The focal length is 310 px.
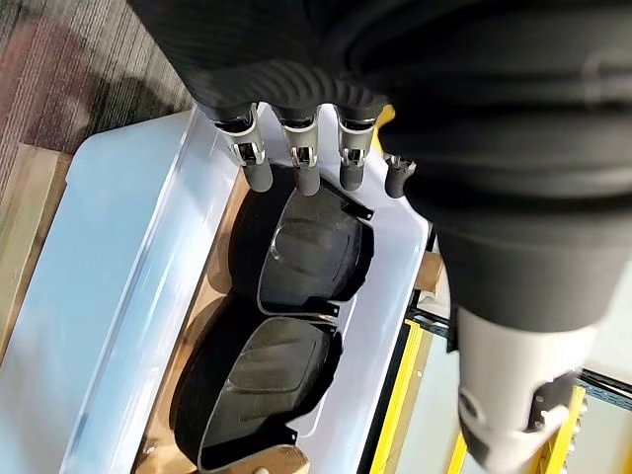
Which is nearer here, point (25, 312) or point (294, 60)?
point (294, 60)

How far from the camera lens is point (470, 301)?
0.211 feet

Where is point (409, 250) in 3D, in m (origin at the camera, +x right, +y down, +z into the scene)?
(0.133, -0.008, 0.475)

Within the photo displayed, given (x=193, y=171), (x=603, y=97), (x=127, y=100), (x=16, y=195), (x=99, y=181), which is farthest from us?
(x=127, y=100)

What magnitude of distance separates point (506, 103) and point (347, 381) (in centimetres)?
48.3

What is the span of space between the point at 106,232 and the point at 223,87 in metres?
0.228

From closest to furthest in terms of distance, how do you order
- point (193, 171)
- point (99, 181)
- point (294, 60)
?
point (294, 60) → point (193, 171) → point (99, 181)

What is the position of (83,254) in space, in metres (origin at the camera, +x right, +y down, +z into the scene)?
(-0.209, -0.001, 0.271)

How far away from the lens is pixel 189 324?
236mm

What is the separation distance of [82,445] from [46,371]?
0.169 m

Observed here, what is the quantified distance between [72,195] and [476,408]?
0.394 metres

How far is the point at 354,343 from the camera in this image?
0.483 metres

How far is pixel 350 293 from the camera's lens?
41.7 centimetres

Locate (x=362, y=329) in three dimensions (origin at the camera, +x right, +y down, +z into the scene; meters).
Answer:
(0.062, 0.116, 0.483)

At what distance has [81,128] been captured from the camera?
0.469m

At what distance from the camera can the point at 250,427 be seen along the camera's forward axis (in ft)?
1.030

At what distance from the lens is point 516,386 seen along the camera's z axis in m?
0.065

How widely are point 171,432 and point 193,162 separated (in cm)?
21.7

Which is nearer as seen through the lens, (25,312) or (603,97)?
(603,97)

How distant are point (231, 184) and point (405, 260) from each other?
14.31 inches

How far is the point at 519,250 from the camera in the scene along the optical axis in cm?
5.2

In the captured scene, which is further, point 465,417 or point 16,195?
point 16,195

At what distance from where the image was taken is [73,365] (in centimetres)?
24.1
